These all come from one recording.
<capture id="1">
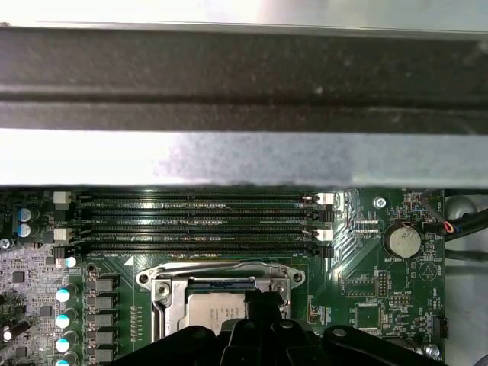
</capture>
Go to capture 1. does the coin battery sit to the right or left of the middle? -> Right.
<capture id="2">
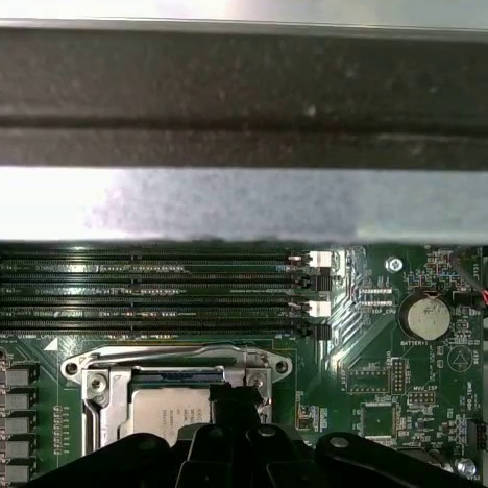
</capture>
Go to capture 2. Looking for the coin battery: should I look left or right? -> Right.
